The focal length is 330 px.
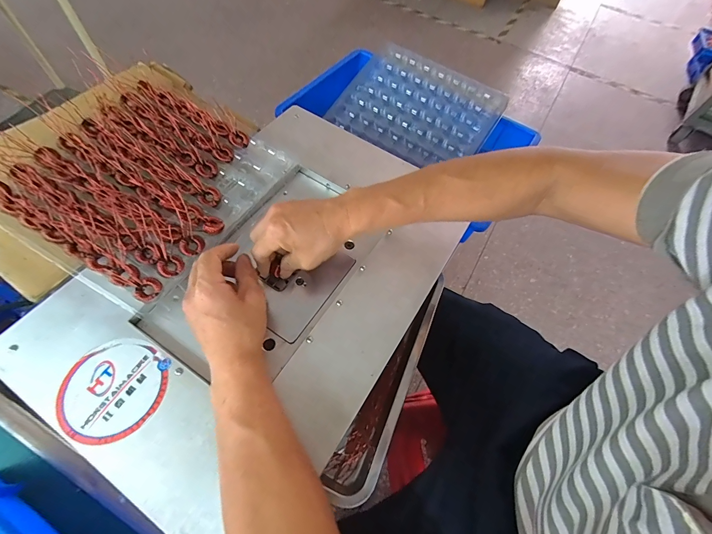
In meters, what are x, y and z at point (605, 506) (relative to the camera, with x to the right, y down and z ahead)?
(0.191, 0.183, 0.251)

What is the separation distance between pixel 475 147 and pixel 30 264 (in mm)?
685

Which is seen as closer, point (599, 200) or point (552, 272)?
point (599, 200)

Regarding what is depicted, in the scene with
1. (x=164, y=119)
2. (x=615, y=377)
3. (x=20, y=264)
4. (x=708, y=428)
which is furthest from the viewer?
(x=164, y=119)

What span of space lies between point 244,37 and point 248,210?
6.634 ft

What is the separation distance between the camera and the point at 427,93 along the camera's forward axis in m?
0.646

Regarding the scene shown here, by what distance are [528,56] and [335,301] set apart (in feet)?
7.452

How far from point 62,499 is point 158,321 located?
177 millimetres

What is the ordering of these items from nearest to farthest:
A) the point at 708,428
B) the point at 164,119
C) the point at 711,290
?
the point at 708,428
the point at 711,290
the point at 164,119

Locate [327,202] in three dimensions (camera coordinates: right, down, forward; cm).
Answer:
(-3.2, -7.1, 36.1)

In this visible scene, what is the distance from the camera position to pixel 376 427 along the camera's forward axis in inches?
18.66

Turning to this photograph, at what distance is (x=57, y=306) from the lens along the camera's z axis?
355 mm

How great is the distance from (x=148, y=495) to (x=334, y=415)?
172mm

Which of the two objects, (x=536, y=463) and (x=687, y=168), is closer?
(x=687, y=168)

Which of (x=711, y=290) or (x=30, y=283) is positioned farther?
(x=30, y=283)

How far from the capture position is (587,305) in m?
1.232

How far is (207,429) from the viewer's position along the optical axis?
31.4 cm

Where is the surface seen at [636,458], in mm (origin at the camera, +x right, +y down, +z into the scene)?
(203, 139, 238)

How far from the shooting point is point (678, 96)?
5.922 feet

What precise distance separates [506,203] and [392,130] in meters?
0.349

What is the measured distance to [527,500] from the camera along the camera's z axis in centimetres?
33.4

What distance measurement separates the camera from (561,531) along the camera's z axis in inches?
11.37

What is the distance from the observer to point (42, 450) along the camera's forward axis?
328 mm
